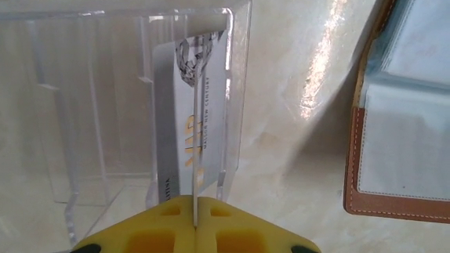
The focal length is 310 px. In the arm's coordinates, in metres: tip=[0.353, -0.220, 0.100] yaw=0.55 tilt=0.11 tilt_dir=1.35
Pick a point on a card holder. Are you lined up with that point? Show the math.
Card holder: at (398, 164)
Going straight down, the gripper lands at: (188, 135)
Gap right in the picture ~ 0.118 m
Gap up in the picture ~ -0.030 m
Picture right, in the arm's axes = (cos(yaw), sin(yaw)) = (cos(0.55), sin(0.55)) = (0.853, 0.523)
Picture up, in the arm's axes = (-sin(yaw), cos(yaw)) = (-0.523, 0.853)
Move = gap right * picture right + gap up * picture up = 0.118 * (0.853, 0.523) + (-0.030) * (-0.523, 0.853) = (0.116, 0.036) m
New position = tip + move = (0.353, -0.220) + (0.116, 0.036) = (0.469, -0.184) m
Distance to move = sqrt(0.116**2 + 0.036**2) = 0.121 m
Lined up (within 0.02 m)? 0.121 >= 0.02, so no
